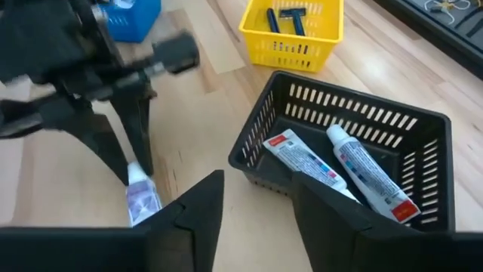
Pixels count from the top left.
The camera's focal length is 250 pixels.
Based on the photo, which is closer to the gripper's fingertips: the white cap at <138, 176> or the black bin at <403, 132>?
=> The white cap
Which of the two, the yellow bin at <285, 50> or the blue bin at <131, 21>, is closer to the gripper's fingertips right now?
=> The yellow bin
